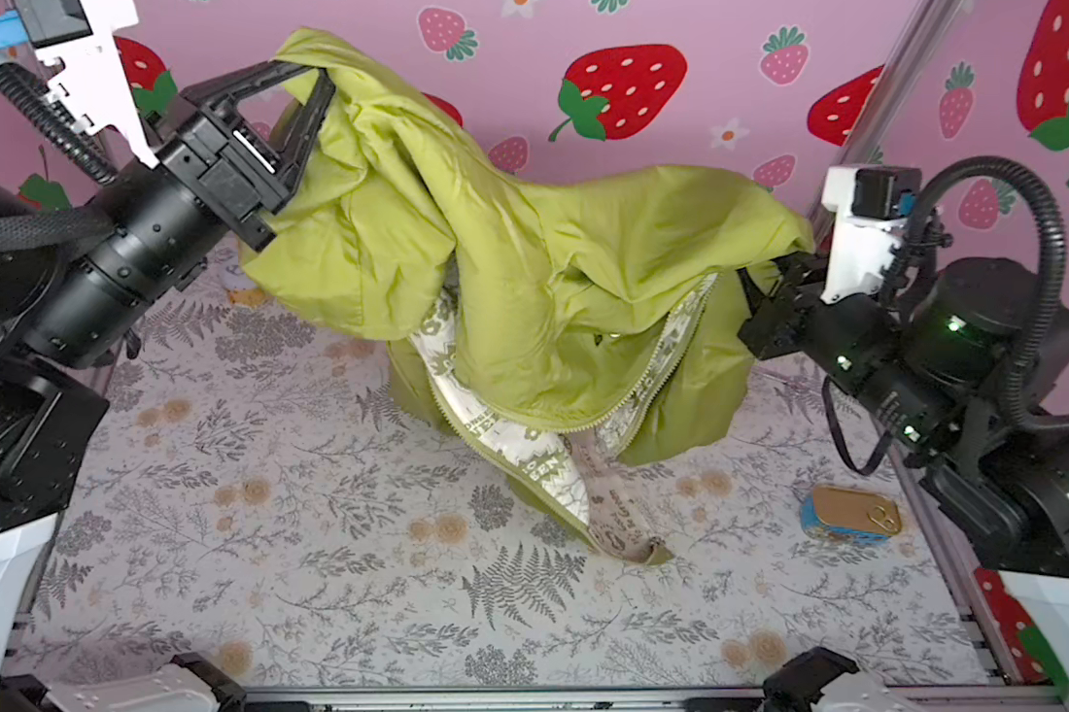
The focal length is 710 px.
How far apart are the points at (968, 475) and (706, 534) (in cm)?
54.4
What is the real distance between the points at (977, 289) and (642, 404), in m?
0.300
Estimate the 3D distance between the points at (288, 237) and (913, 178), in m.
0.394
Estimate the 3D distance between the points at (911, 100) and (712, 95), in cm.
27.5
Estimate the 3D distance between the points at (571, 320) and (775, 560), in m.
0.584
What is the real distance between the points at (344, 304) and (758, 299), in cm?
31.4
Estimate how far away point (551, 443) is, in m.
0.640
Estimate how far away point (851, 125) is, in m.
1.114
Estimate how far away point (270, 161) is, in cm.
35.2
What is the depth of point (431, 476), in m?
0.954
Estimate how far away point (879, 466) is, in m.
0.492
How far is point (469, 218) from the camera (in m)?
0.387
